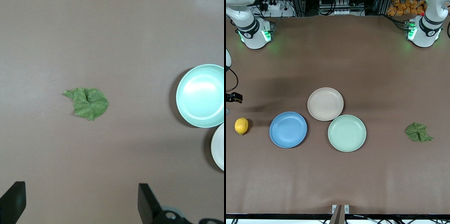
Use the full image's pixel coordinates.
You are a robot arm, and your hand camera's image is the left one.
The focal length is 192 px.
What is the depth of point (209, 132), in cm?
63.3
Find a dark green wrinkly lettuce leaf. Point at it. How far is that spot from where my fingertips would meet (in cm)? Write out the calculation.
Where the fingertips would meet: pixel (82, 193), depth: about 16.4 cm
Dark green wrinkly lettuce leaf: pixel (88, 102), depth: about 60.5 cm
Ahead = object depth - fingertip depth = 60.5 - 16.4 = 44.1 cm
Right of the fingertips: about -0.8 cm
Down from the fingertips: about -11.8 cm
Distance = sqrt(ahead^2 + right^2 + down^2) = sqrt(44.1^2 + (-0.8)^2 + (-11.8)^2) = 45.7 cm
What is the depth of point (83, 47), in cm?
59.9
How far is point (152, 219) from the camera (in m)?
0.113
